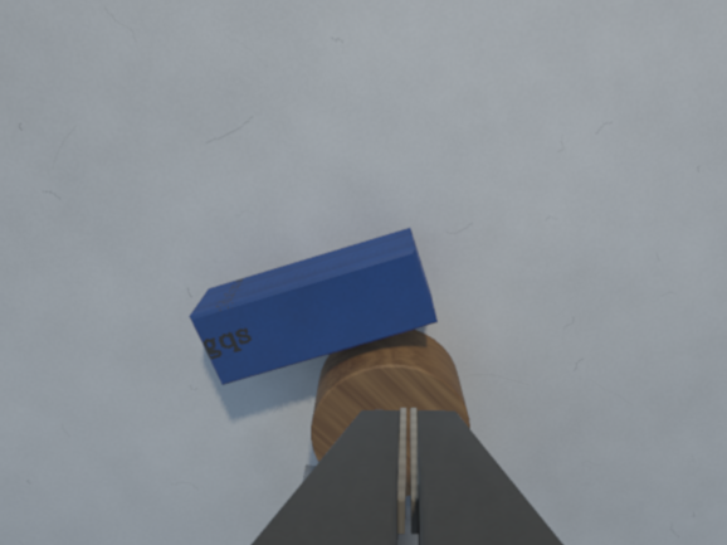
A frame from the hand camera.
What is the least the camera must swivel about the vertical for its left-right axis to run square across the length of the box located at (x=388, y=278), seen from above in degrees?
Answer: Approximately 69 deg.
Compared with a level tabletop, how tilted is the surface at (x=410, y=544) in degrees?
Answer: Approximately 90 deg.
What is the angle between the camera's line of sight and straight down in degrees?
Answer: Approximately 22 deg.
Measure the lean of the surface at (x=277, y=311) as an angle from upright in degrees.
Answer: Approximately 90 deg.
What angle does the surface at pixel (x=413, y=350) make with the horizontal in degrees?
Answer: Approximately 90 deg.
